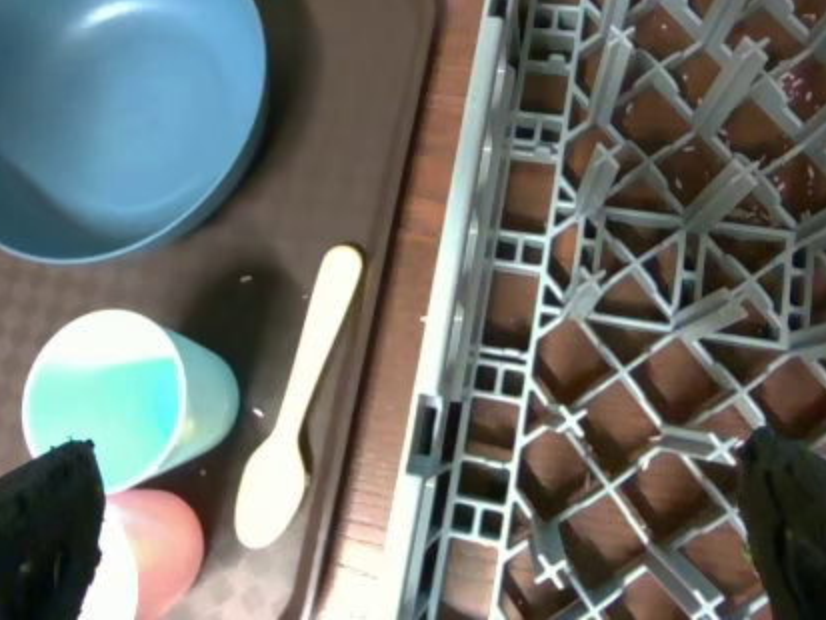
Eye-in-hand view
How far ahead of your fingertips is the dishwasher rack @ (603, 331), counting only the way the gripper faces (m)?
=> 0.210 m
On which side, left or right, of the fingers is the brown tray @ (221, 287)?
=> left
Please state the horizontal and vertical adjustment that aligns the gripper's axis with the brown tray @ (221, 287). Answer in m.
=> left by 0.108 m, down by 0.097 m
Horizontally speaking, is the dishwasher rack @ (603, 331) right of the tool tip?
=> yes
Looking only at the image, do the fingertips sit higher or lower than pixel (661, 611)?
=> higher
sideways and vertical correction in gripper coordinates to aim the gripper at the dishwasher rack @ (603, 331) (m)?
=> right by 0.097 m, down by 0.098 m
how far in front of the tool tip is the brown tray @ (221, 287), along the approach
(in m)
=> 0.255 m
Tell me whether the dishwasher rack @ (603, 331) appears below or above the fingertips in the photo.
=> above
